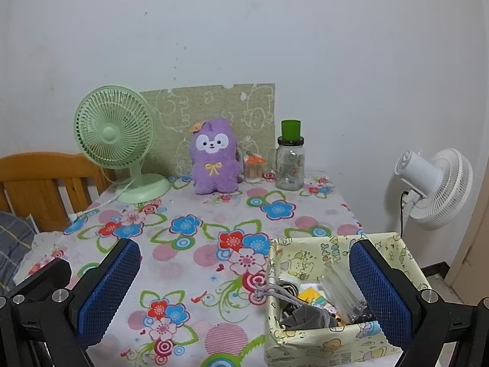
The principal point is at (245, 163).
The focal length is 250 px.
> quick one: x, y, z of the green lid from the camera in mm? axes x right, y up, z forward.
(120, 107, 641)
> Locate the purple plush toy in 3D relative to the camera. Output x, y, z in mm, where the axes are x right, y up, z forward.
(-86, 64, 697)
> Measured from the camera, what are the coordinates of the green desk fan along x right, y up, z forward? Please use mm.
(-304, 98, 536)
